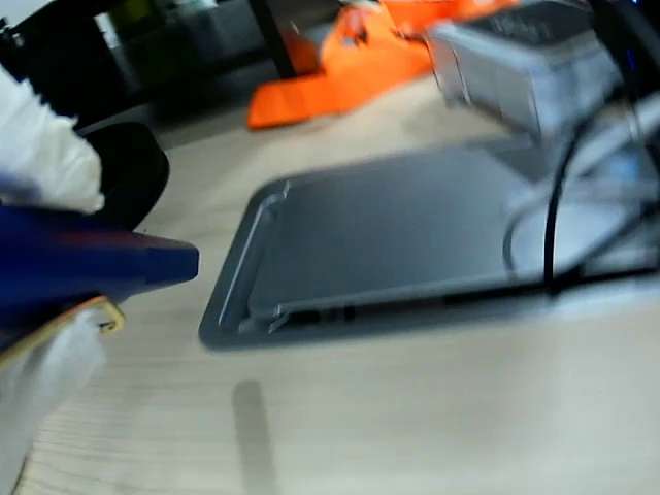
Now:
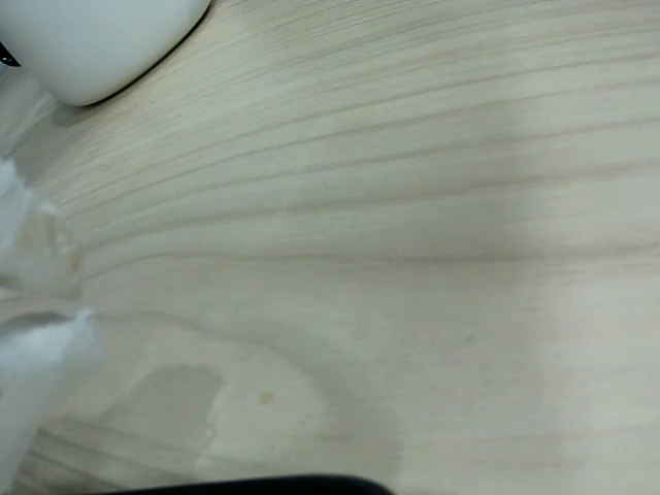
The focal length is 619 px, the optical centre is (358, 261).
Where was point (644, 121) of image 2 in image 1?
out of view
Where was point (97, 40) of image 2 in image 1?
out of view
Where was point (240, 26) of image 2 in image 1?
out of view
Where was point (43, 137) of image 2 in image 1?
out of view
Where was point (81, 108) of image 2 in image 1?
out of view
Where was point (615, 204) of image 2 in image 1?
out of view
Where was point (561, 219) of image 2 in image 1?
out of view
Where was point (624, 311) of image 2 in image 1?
out of view
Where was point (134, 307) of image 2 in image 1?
out of view
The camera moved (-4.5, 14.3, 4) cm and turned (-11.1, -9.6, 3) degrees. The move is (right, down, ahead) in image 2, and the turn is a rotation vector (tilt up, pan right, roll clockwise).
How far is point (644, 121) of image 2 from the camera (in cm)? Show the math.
Match in image 1: out of view, so can't triangulate
Estimated depth ≈ 8.1 cm
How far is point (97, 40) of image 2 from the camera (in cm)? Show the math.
Match in image 1: out of view, so can't triangulate
Estimated depth ≈ 16.6 cm
